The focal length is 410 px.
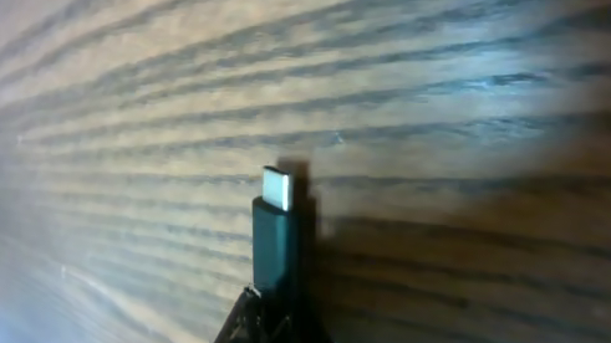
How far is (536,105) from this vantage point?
0.196ft

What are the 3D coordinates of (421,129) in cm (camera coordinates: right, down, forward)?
(2.0, -0.7, 7.0)

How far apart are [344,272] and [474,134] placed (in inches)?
1.59

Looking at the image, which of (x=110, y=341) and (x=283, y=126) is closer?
(x=283, y=126)

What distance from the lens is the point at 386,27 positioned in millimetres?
67

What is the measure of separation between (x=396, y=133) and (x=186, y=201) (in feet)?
0.204

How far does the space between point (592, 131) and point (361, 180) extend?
0.037 metres

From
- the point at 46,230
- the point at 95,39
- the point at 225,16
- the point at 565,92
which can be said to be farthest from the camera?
the point at 46,230

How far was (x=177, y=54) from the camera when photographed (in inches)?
3.61

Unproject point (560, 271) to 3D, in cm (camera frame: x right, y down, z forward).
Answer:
(4.0, 1.6, 6.6)

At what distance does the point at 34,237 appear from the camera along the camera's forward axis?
171mm

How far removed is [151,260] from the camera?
0.127 metres

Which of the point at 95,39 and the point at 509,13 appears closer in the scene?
the point at 509,13

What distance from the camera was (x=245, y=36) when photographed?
0.266 feet

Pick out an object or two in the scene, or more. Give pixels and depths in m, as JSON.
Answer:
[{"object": "charger", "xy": [278, 233], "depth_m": 0.083}]

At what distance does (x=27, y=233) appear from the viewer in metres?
0.174

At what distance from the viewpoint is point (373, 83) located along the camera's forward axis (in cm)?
7.1

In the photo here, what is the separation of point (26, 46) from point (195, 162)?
0.076 m
